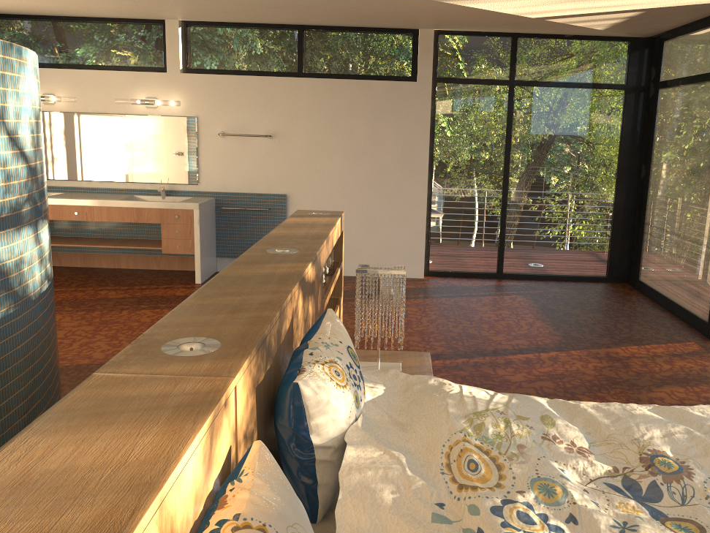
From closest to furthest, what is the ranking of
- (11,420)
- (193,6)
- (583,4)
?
(11,420)
(583,4)
(193,6)

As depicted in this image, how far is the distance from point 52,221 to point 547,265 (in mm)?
5111

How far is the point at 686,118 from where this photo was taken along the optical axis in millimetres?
5349

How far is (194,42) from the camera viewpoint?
643 centimetres

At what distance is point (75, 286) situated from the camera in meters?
6.09

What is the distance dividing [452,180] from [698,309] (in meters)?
2.64

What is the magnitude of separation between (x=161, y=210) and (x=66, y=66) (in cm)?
183

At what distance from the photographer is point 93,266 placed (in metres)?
6.88

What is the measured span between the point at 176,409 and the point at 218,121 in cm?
559

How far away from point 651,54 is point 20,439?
6568mm

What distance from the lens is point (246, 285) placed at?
2242 millimetres

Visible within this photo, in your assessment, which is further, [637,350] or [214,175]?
[214,175]

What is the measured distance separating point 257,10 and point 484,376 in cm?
284

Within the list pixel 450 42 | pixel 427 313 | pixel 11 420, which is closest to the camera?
pixel 11 420

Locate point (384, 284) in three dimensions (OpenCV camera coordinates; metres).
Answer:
(0.14, 0.08, 3.09)

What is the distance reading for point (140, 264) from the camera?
6839mm

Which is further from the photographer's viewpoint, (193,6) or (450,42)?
(450,42)

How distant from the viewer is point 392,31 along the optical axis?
6.27 meters

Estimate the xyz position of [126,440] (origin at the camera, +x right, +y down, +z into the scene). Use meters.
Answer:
(-0.39, 0.30, 1.15)

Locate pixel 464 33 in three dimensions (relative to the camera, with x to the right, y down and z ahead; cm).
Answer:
(108, -229, 625)

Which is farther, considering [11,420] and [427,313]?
[427,313]

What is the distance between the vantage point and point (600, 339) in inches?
189

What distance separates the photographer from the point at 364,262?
22.0 feet
